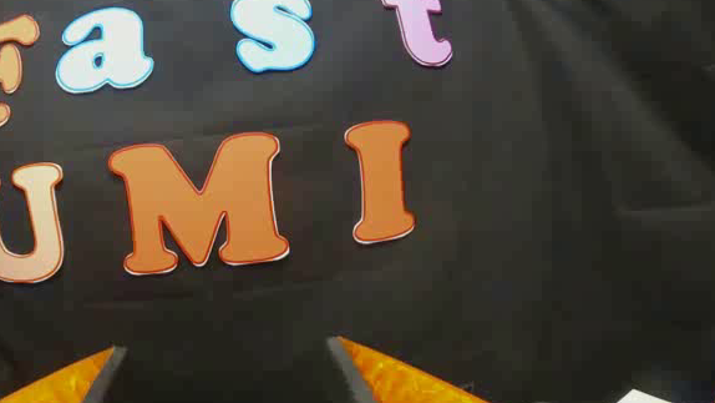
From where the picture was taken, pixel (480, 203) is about 110.4 cm away.
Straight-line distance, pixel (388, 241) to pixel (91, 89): 84.6 cm.
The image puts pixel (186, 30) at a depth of 84.8 cm.
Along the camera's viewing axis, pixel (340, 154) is 97.3 cm out.
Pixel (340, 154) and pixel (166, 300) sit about 57.8 cm from each other.
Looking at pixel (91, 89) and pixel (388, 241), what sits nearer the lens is pixel (91, 89).
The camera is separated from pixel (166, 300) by 86.2 cm.
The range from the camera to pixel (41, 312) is 76.0 cm.
